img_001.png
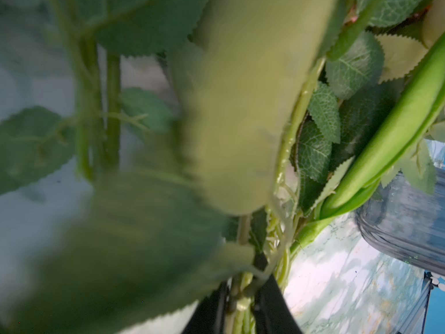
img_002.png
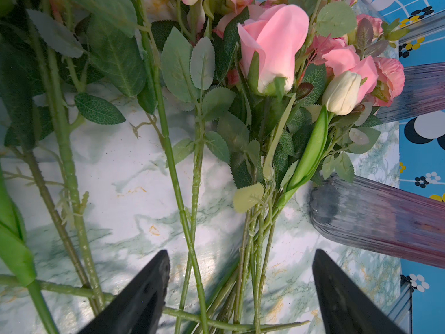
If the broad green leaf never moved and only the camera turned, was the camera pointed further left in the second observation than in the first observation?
no
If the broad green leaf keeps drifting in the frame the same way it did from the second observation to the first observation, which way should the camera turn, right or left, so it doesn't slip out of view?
right
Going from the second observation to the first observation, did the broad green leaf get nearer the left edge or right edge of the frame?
right edge
